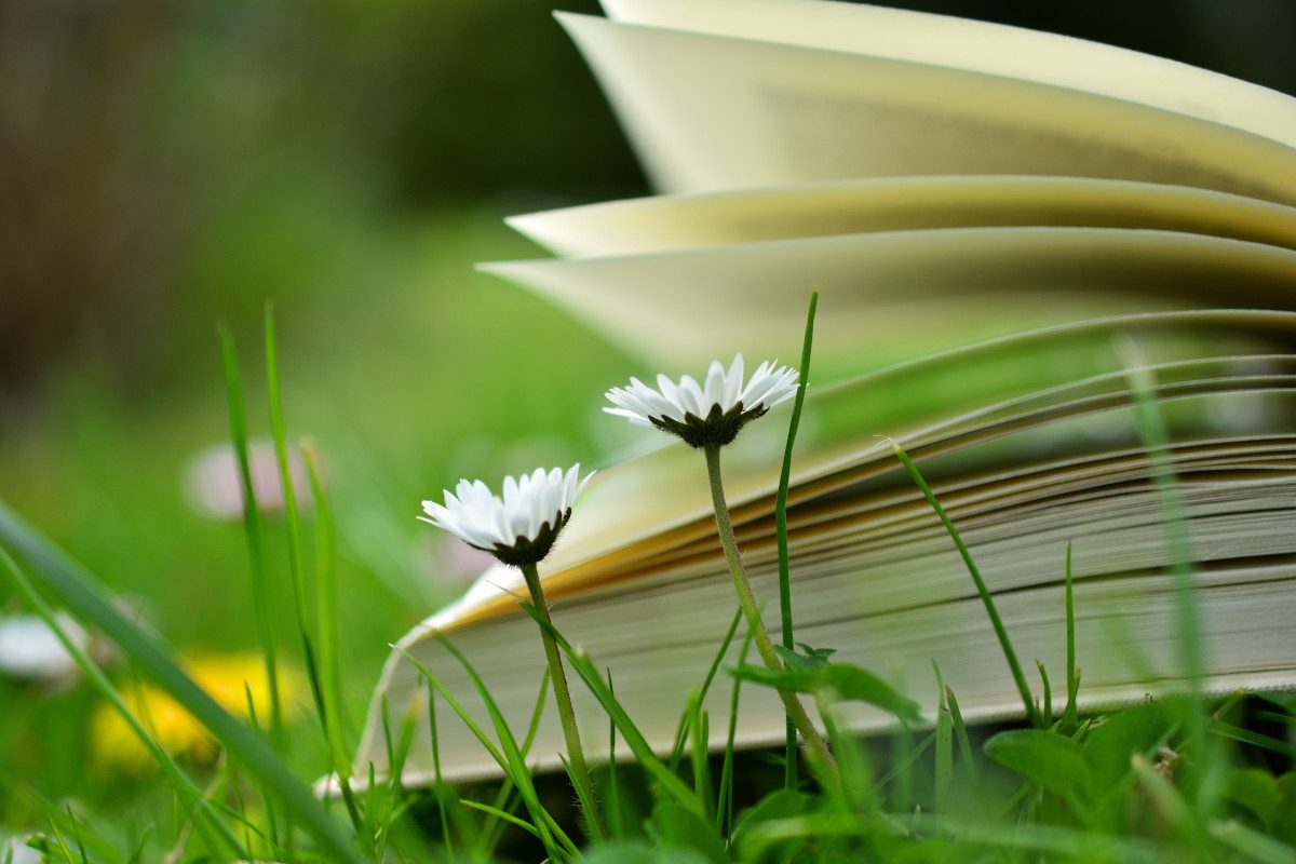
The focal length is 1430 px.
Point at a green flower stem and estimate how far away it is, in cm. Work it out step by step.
Location: (757, 623)
Edge pixels: (705, 449), (829, 773)
Size in the image = sqrt((829 - 705)^2 + (773 - 449)^2) = 347 px
True size: about 3.6 cm
Depth = focal length * true size / size in the image = 1430 * 3.6 / 347 = 14.8 cm
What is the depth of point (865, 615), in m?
0.178
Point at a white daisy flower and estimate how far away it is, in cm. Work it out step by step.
Location: (705, 402)
Edge pixels: (605, 410), (796, 389)
Size in the image = sqrt((796 - 605)^2 + (410 - 389)^2) = 192 px
True size: about 2.0 cm
Depth = focal length * true size / size in the image = 1430 * 2.0 / 192 = 14.9 cm
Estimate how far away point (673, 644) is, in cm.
18.4
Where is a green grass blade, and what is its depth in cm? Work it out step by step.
Location: (782, 521)
Edge pixels: (785, 785), (812, 292)
Size in the image = sqrt((812 - 785)^2 + (785 - 292)^2) = 494 px
True size: about 5.6 cm
Depth = focal length * true size / size in the image = 1430 * 5.6 / 494 = 16.2 cm
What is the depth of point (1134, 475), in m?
0.170
